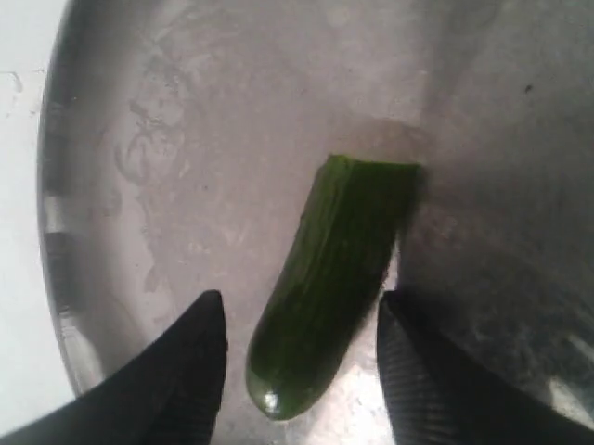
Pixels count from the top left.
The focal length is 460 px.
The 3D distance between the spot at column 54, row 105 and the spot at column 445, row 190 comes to 13.8 cm.
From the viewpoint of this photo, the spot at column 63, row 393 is 18.8 cm away.
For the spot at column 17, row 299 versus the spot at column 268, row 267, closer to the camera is the spot at column 268, row 267.
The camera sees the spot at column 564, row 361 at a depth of 10.9 cm.
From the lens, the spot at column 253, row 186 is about 14.6 cm away.
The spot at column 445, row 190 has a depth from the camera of 12.0 cm.
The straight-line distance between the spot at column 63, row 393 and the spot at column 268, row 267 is 11.3 cm.
